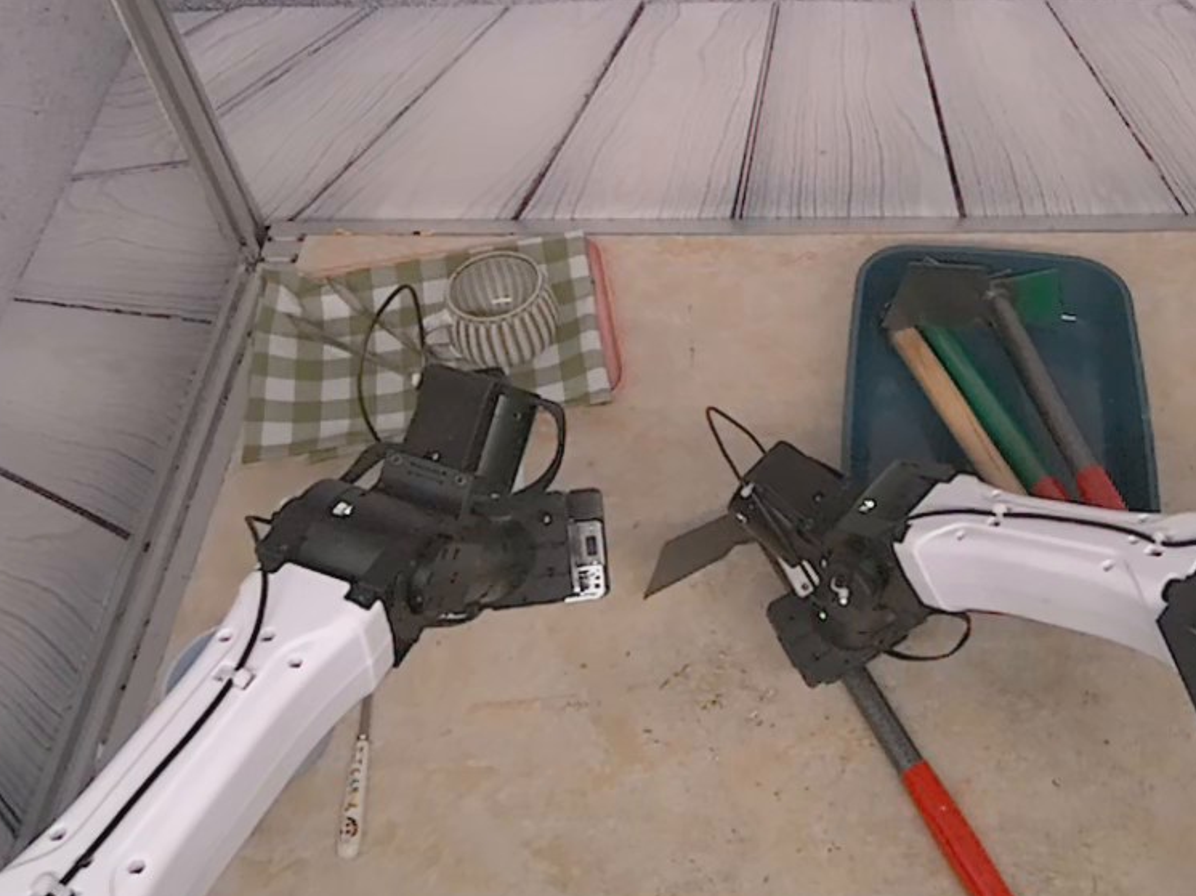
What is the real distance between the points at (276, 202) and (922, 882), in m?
0.90
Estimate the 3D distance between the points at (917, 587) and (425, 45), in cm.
70.8
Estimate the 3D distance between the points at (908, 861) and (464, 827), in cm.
31.4
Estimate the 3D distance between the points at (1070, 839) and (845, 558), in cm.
32.2
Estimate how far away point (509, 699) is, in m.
0.92
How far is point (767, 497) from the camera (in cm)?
76.6
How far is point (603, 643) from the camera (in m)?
0.95
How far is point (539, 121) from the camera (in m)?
1.18
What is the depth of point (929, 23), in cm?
110.2
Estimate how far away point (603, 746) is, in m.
0.89
